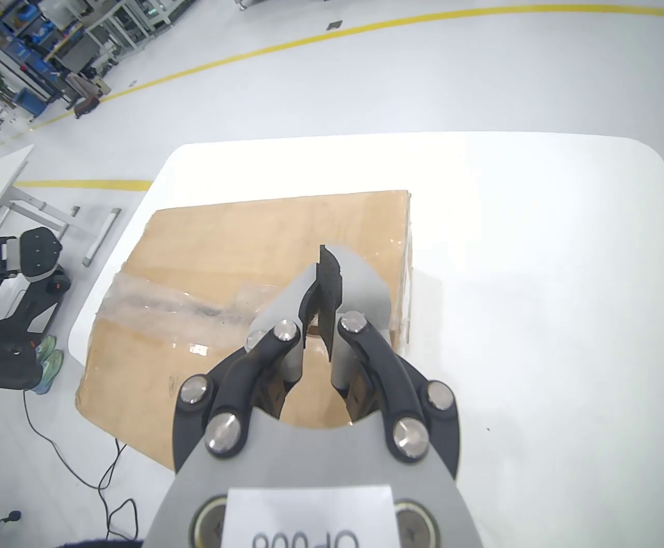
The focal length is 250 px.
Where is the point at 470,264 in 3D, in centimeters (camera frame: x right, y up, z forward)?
(18.9, -0.1, 31.7)

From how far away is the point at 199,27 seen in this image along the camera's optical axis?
2880mm

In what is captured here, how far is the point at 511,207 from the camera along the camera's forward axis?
32.6cm

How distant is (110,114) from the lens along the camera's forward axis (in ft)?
8.886

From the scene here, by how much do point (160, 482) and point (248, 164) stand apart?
4.195 ft

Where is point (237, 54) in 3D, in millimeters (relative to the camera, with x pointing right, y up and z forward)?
(-822, 1969, 2234)

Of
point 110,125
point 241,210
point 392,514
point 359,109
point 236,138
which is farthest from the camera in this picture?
point 110,125

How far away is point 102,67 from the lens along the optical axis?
3432 millimetres

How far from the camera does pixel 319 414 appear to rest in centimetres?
15.5

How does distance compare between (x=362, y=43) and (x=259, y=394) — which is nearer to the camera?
(x=259, y=394)

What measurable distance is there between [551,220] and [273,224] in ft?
1.140

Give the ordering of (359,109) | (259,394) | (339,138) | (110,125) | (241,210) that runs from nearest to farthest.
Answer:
(259,394) → (241,210) → (339,138) → (359,109) → (110,125)

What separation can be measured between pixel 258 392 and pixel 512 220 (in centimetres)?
37.8

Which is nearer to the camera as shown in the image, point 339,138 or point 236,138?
point 339,138

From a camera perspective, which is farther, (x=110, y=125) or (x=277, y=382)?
(x=110, y=125)

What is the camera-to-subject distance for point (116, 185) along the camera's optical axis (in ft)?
6.564

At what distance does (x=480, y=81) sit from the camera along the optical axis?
1220mm

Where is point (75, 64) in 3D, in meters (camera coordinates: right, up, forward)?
(-3.737, 3.006, 3.294)

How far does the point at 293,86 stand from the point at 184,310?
1988mm

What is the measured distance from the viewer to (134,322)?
0.780ft

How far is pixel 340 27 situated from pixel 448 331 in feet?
8.183

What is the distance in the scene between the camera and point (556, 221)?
29.9 centimetres

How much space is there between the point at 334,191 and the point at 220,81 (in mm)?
2413
